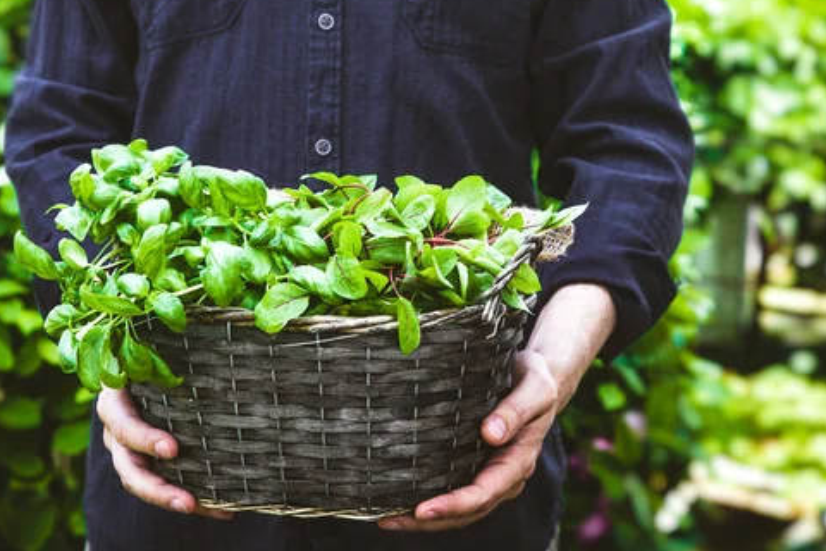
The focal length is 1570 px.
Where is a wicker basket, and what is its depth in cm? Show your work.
Pixel: (332, 408)
Edge pixels: (150, 422), (508, 381)
Size in pixels = √((508 - 150)² + (422 - 381)²) = 360 px
True size ≈ 24.7 cm
Depth = focal length · true size / size in pixels = 1570 · 24.7 / 360 = 107.7 cm
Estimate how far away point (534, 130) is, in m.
1.400
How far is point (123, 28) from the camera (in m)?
1.402
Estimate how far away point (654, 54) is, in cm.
134.2
